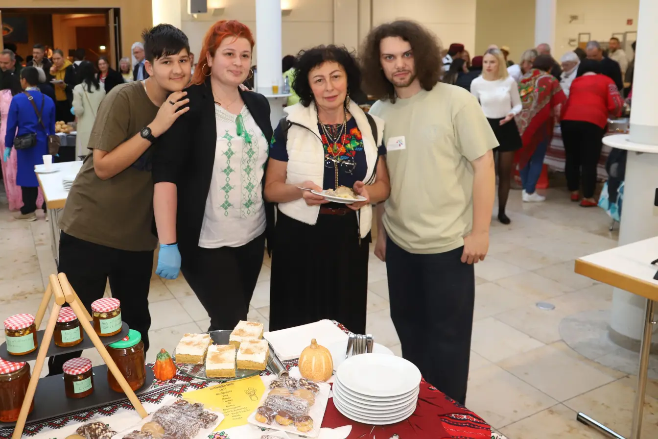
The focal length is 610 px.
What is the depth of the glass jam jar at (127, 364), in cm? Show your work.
Edge pixels: (129, 329), (133, 390)
Actual size ~ 14.5 cm
Apparent size = sqrt((133 - 129)**2 + (390 - 329)**2) = 61 px
Distance = focal length * actual size / apparent size = 610 * 14.5 / 61 = 145.0 cm
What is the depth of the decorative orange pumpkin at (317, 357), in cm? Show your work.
Edge pixels: (314, 338), (314, 381)
Actual size ~ 10.9 cm
Apparent size = 381 - 338 = 43 px
Distance = focal length * actual size / apparent size = 610 * 10.9 / 43 = 154.6 cm
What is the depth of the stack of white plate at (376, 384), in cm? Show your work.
Edge pixels: (332, 389), (419, 389)
Actual size ~ 19.7 cm
Apparent size = 419 - 332 = 87 px
Distance = focal length * actual size / apparent size = 610 * 19.7 / 87 = 138.1 cm
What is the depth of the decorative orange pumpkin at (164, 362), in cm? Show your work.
Edge pixels: (163, 348), (163, 381)
Actual size ~ 8.3 cm
Apparent size = 381 - 348 = 33 px
Distance = focal length * actual size / apparent size = 610 * 8.3 / 33 = 153.4 cm
